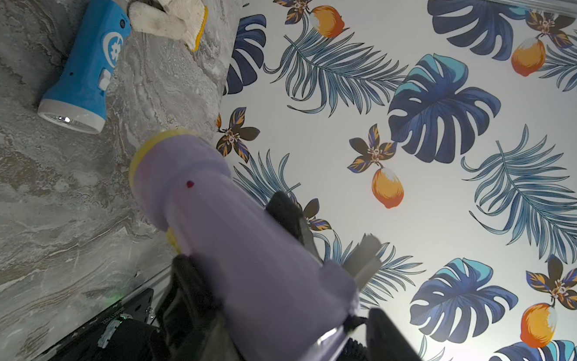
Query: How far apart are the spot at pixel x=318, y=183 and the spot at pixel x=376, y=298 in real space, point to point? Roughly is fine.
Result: About 28 centimetres, straight-line.
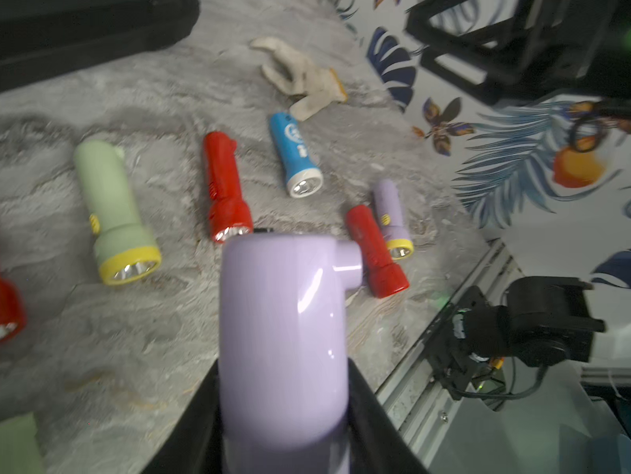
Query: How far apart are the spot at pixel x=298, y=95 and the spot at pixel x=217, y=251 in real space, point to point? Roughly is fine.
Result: About 30 centimetres, straight-line.
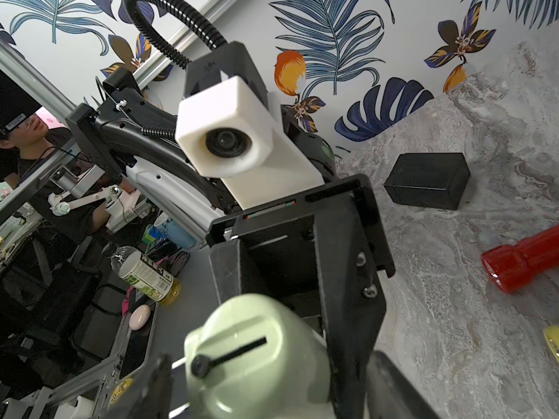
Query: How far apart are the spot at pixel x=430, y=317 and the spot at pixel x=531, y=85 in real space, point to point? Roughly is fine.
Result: About 42 centimetres, straight-line.
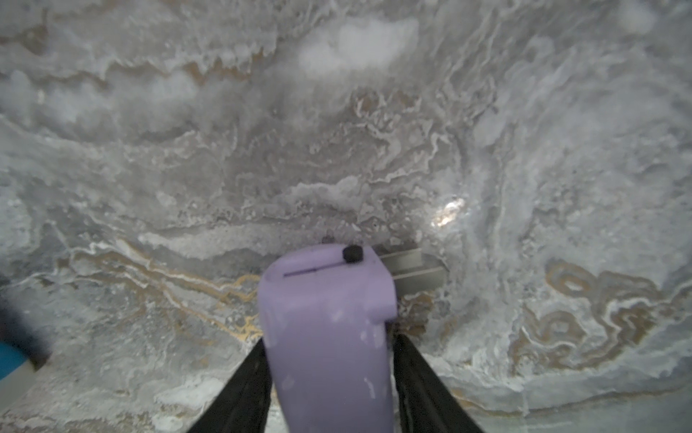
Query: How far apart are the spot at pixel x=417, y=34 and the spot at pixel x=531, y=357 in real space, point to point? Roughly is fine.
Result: About 12 centimetres, straight-line.
